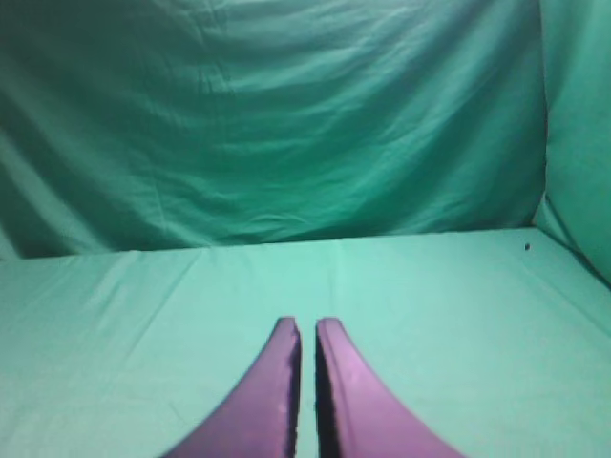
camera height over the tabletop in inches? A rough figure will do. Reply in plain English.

The camera is at 12 inches.

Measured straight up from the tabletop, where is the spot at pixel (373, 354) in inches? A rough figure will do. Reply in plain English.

Its height is 0 inches.

